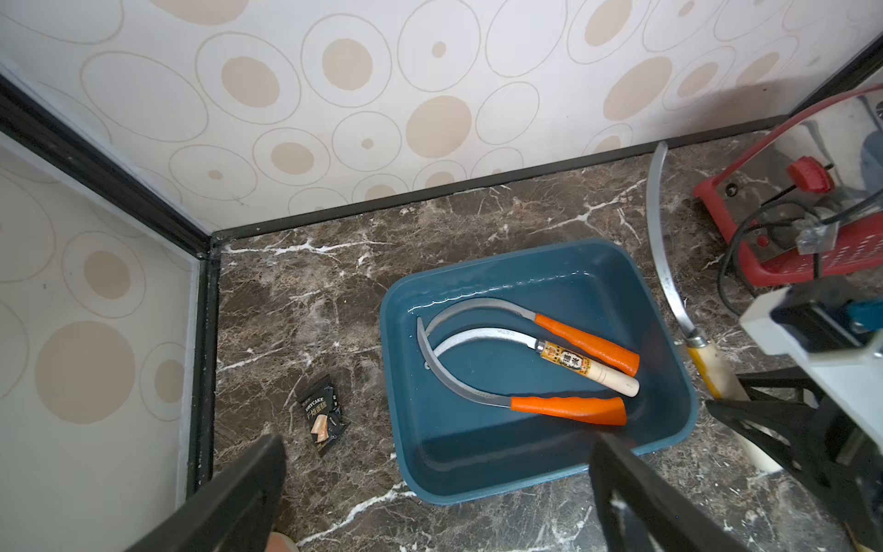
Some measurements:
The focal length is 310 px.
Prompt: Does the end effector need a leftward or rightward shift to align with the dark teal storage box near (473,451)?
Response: Right.

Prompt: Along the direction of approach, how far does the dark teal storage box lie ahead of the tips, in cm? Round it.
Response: Approx. 19 cm.

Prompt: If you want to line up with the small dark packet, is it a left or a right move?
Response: Left.

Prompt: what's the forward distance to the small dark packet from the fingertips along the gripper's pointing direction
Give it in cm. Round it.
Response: Approx. 22 cm.

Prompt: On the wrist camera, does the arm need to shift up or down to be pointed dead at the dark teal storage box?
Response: Down.

